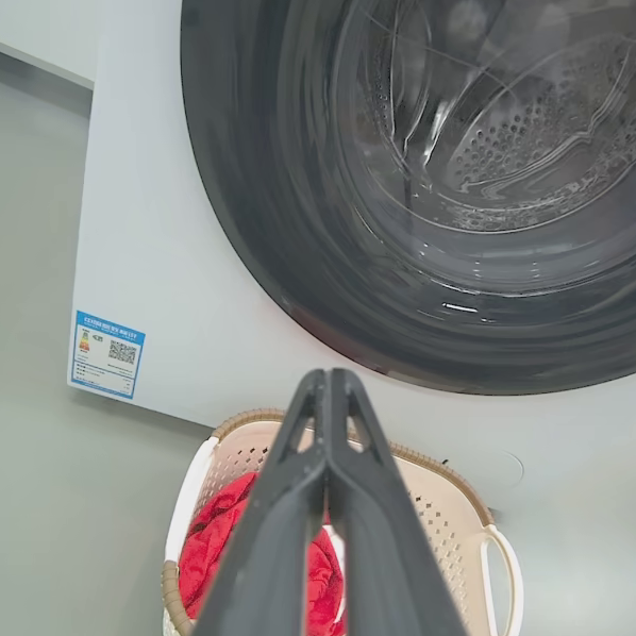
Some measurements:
I'm about to grab the label. How wide is it?
1. 15.3 centimetres
2. 6.9 centimetres
3. 10.3 centimetres
4. 22.8 centimetres
2. 6.9 centimetres
Now find how far the label located at x=106, y=344 is from the basket located at x=462, y=533.
1. 41.7 centimetres
2. 20.5 centimetres
3. 10.1 centimetres
1. 41.7 centimetres
